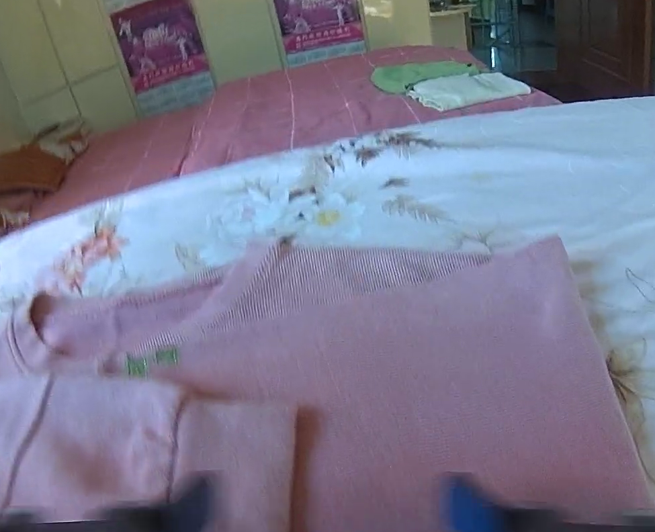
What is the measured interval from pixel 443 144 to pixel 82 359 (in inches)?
12.36

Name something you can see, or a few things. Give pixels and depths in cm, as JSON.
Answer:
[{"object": "pink cover", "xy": [279, 105], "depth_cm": 144.4}, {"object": "pink sweater", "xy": [400, 380], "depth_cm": 21.3}]

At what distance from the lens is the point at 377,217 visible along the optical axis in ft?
1.098

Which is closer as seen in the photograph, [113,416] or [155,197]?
[113,416]

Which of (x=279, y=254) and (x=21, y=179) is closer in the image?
(x=279, y=254)

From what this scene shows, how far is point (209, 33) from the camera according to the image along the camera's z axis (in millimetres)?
2180

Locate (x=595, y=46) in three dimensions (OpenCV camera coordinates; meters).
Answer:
(1.619, -1.447, 2.592)

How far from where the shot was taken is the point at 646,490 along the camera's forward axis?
0.470ft

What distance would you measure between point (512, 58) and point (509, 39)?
329mm

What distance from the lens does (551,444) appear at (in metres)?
0.170

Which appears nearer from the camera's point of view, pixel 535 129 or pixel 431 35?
pixel 535 129

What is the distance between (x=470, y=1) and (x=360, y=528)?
3044mm

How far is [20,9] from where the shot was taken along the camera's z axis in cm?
188.4

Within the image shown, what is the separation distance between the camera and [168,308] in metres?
0.292

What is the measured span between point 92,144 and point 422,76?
51.09 inches

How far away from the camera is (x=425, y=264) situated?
0.275m

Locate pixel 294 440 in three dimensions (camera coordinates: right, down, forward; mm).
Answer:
(-14, 71, 197)

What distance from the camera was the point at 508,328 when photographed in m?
0.223
